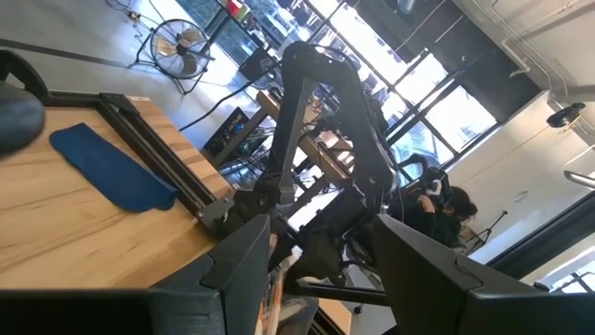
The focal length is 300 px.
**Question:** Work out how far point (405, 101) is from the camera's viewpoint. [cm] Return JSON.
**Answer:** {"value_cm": 391.0}

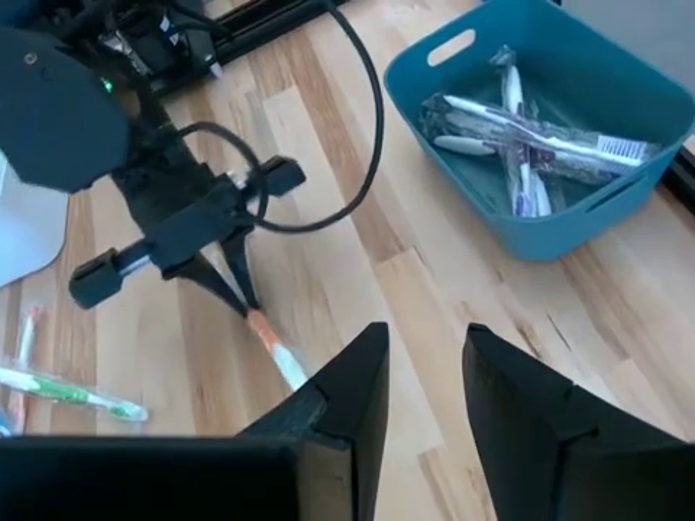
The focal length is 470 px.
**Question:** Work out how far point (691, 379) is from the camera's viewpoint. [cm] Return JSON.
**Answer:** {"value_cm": 26.8}

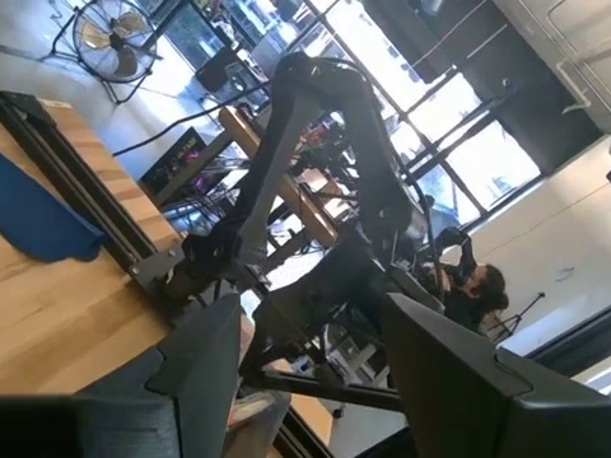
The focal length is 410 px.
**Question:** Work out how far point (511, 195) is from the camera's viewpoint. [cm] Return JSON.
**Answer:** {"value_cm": 404.1}

